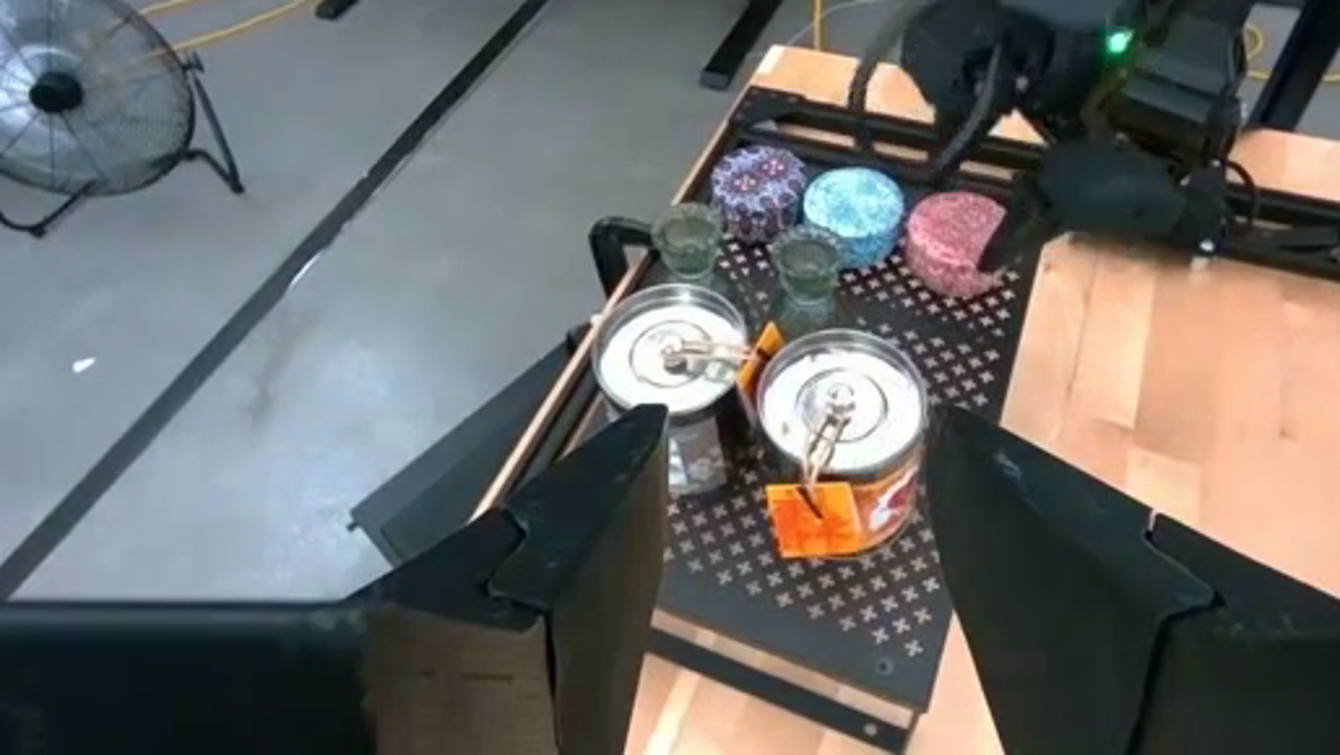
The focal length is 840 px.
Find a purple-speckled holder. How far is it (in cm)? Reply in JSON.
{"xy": [758, 180], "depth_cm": 54.4}
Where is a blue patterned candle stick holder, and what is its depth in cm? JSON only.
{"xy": [852, 199], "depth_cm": 52.8}
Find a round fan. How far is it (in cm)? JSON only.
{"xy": [61, 87], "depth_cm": 193.7}
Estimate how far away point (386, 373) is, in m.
1.728
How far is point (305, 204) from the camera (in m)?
2.098
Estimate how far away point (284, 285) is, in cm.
191.8
